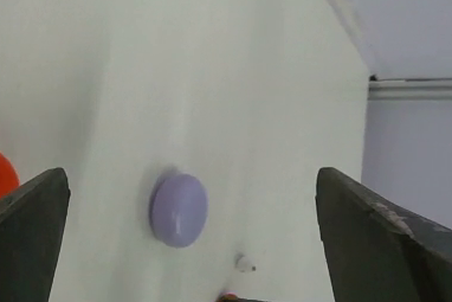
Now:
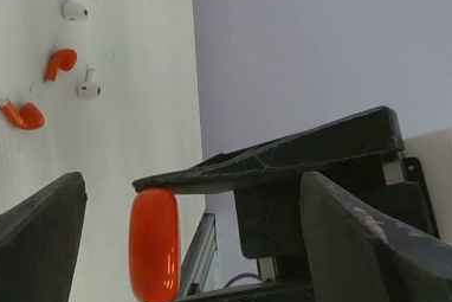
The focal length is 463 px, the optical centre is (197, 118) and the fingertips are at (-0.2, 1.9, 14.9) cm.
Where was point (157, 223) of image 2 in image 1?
out of view
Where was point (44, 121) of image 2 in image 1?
out of view
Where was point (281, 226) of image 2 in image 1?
out of view
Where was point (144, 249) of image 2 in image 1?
out of view
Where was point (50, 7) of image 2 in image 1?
[228, 260]
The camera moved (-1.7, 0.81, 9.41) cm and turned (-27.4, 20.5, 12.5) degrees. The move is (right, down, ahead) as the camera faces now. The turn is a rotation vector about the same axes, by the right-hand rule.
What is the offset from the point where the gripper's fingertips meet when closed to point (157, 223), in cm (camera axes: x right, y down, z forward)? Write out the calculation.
Same point in image 1: out of view, so can't triangulate
Depth by eye: about 18.0 cm
Right of the camera = (x - centre x) * depth / focal length = (157 - 197) * 18.0 / 463 = -1.6 cm
Down from the camera = (y - centre y) * depth / focal length = (223 - 118) * 18.0 / 463 = 4.1 cm
From the fingertips = (right, down, depth) - fingertips = (-1.6, 4.1, 18.0) - (-0.2, 1.9, 14.9) = (-1.4, 2.2, 3.1) cm
Between the fingers? no
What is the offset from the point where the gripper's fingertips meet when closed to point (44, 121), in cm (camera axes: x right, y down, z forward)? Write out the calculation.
Same point in image 1: out of view, so can't triangulate
Depth by eye: about 26.9 cm
Right of the camera = (x - centre x) * depth / focal length = (44 - 197) * 26.9 / 463 = -8.9 cm
Down from the camera = (y - centre y) * depth / focal length = (121 - 118) * 26.9 / 463 = 0.2 cm
From the fingertips = (right, down, depth) - fingertips = (-8.9, 0.2, 26.9) - (-0.2, 1.9, 14.9) = (-8.7, -1.7, 12.0) cm
Between the fingers? no
